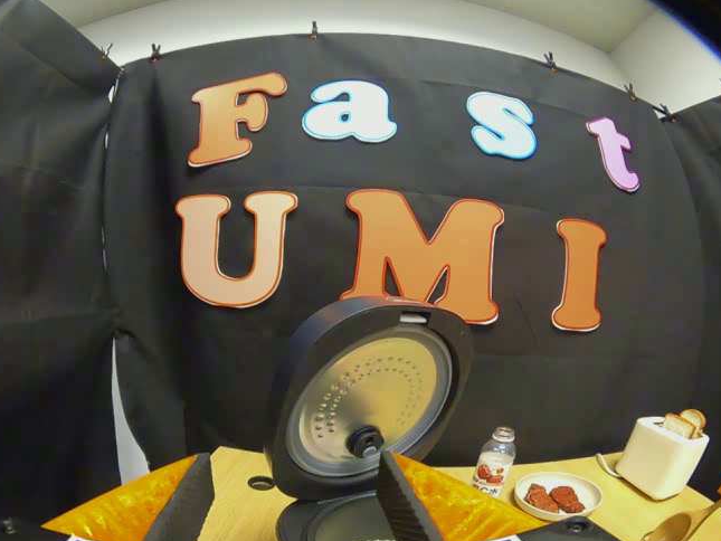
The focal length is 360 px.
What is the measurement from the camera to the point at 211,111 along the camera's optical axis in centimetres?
86.4

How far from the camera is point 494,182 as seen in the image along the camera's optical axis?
31.51 inches

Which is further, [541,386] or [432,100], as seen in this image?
[432,100]

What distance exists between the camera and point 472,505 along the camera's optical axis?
0.297ft

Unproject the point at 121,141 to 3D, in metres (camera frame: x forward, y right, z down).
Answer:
(0.874, -0.711, -0.498)

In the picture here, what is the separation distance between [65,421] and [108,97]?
116.7 cm

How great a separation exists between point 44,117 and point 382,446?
111.0 centimetres

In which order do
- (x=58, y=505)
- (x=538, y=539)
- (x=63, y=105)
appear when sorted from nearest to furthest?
(x=538, y=539) < (x=58, y=505) < (x=63, y=105)

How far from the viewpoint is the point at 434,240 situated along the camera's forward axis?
30.65 inches

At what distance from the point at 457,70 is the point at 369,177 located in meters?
0.49

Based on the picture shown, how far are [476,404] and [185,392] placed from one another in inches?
32.09

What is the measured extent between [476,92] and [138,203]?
1016 millimetres

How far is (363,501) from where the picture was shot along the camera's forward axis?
1.055ft

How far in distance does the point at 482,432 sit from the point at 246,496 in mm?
563

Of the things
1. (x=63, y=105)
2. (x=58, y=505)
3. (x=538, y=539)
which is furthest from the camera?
(x=63, y=105)

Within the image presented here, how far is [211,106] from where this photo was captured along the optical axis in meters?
0.87

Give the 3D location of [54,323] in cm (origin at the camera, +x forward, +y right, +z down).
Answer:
(59.9, -70.6, 11.9)

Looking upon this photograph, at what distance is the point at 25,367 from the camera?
0.48 meters

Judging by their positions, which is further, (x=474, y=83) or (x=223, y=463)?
(x=474, y=83)

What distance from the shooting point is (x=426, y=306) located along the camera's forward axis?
317 mm

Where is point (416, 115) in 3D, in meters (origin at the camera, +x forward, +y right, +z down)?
(0.835, 0.160, -0.449)

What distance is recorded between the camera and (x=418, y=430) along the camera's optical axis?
373mm

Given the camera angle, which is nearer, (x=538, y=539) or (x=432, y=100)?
(x=538, y=539)
